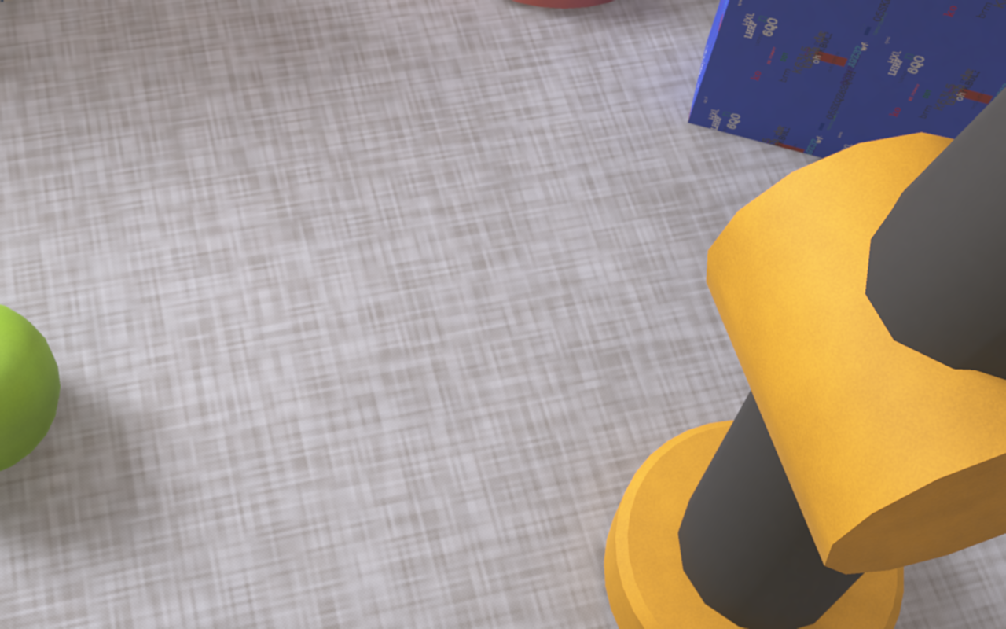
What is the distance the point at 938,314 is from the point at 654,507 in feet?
0.67

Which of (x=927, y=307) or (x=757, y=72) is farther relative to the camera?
(x=757, y=72)

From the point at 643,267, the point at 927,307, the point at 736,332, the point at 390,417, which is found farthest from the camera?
the point at 643,267

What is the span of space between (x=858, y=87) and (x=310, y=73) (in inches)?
10.20

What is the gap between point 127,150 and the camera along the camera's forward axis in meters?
0.61

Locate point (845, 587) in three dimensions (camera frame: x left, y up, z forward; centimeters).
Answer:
(-11.7, -9.3, 44.9)

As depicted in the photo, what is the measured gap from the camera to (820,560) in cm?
41.9

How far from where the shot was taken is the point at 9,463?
49.8 centimetres

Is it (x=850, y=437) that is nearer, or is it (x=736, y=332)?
(x=850, y=437)

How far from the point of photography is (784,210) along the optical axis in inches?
14.00

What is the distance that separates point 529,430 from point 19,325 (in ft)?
0.68

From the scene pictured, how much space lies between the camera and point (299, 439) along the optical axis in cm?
54.2

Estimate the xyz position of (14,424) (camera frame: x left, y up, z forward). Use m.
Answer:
(0.180, -0.041, 0.485)

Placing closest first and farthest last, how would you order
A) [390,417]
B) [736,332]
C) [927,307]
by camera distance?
1. [927,307]
2. [736,332]
3. [390,417]

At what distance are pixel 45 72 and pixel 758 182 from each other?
34.4cm

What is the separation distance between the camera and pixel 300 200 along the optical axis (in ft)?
1.98

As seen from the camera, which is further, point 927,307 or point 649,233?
point 649,233

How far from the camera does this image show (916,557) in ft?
1.24

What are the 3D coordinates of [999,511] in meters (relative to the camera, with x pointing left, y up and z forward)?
(-0.135, -0.054, 0.358)

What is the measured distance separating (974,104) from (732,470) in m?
0.26

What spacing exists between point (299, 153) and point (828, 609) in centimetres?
31.1

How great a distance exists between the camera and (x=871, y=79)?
59.1 centimetres

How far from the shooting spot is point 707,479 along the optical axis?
0.46 m
